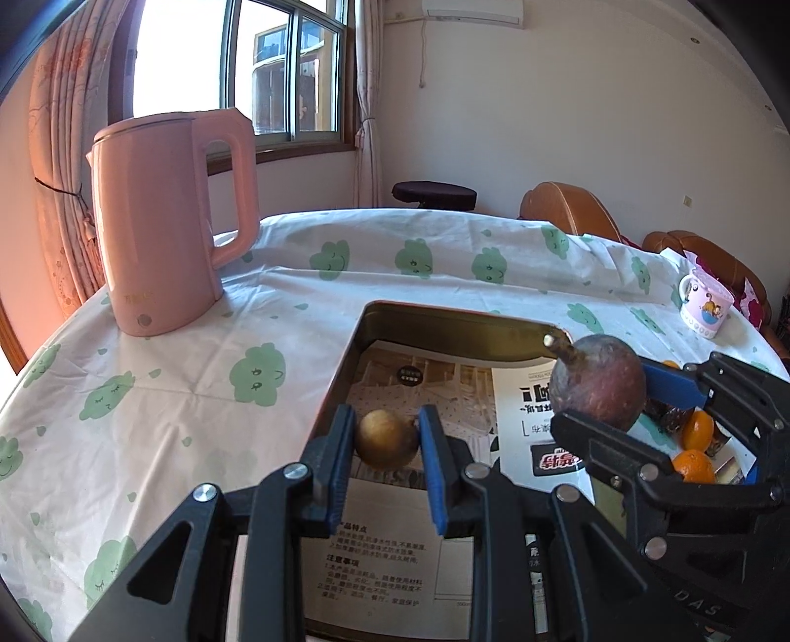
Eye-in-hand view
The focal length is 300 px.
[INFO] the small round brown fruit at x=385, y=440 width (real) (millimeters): 24
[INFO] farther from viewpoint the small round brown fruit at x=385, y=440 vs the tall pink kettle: tall pink kettle
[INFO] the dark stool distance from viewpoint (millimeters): 1810
